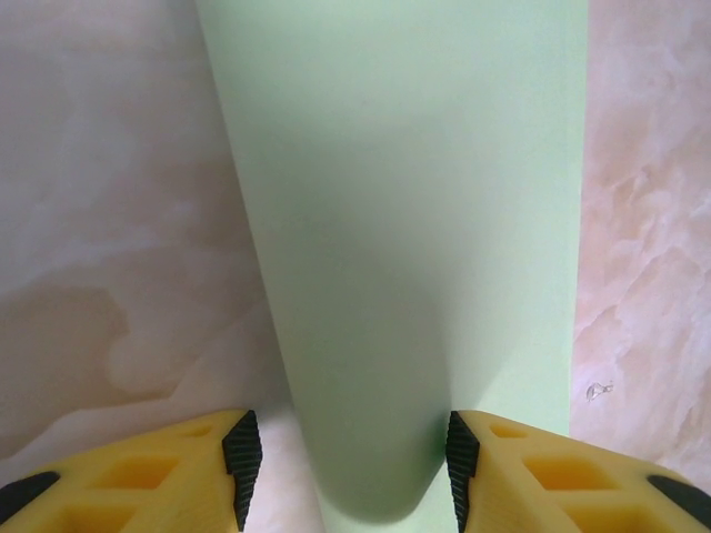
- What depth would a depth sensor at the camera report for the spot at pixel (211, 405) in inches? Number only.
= 3.5
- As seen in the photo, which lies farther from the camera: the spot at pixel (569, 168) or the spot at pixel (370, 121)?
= spot at pixel (569, 168)
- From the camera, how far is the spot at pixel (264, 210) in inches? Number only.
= 3.2
